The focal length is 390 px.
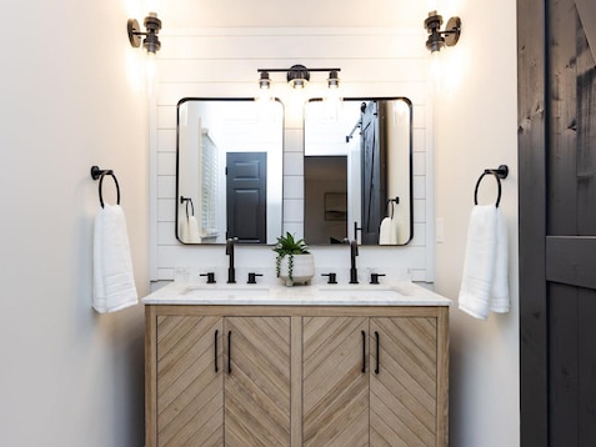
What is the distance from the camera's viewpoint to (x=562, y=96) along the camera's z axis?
3.81 feet

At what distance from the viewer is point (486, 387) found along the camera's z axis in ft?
5.59

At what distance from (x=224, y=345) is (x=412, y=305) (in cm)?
86

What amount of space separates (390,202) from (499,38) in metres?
0.96

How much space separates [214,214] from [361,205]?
87 centimetres

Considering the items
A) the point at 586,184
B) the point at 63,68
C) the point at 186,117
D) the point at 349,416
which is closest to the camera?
the point at 586,184

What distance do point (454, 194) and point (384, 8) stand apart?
3.70ft

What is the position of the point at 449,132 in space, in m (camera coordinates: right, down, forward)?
(0.79, -0.48, 2.15)

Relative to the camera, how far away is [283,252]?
2.18 metres

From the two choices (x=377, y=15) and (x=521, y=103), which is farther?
(x=377, y=15)

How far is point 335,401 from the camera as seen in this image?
1730 mm

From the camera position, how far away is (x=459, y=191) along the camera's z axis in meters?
2.01

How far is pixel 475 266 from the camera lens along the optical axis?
158 centimetres

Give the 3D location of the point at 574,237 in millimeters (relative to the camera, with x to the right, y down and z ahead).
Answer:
(731, 40, 1104)

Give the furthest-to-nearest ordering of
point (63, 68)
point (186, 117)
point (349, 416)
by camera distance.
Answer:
point (186, 117) → point (349, 416) → point (63, 68)

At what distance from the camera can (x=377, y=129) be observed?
2350 millimetres

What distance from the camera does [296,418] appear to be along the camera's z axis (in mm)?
1711

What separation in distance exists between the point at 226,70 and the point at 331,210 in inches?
40.8

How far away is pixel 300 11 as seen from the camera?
7.42 feet

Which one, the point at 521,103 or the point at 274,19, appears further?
the point at 274,19

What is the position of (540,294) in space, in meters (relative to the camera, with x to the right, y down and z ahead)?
(0.74, 0.22, 1.26)

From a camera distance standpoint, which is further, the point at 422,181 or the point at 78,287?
the point at 422,181

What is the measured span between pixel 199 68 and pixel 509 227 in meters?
1.83
